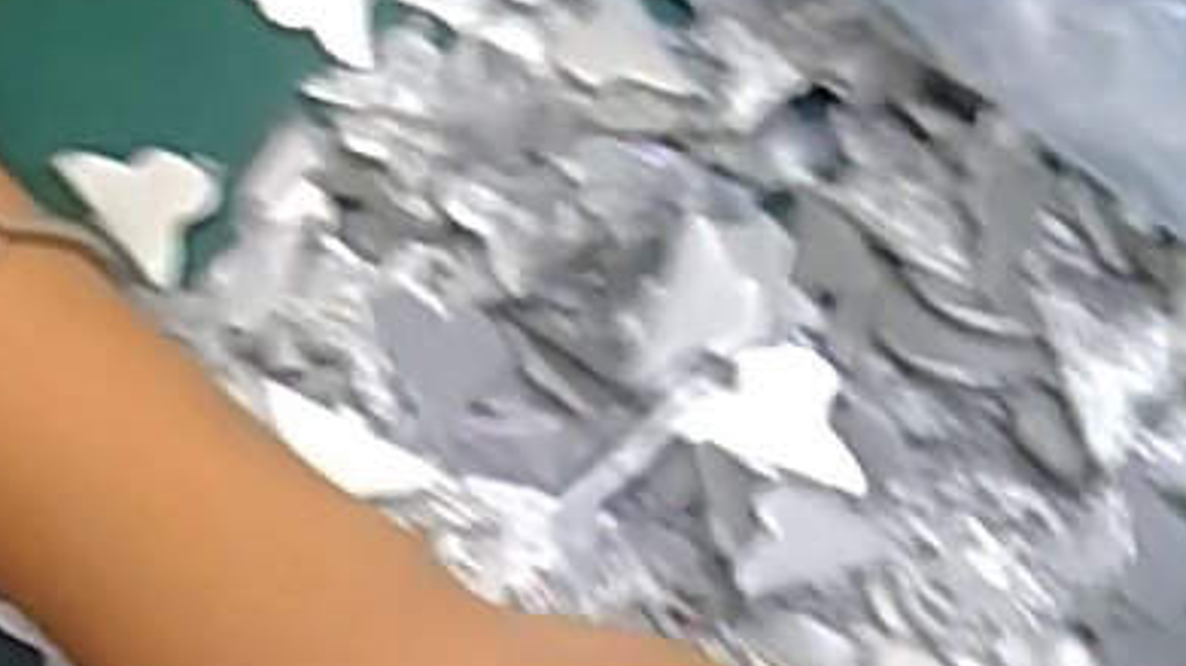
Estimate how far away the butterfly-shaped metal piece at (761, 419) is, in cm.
35.3
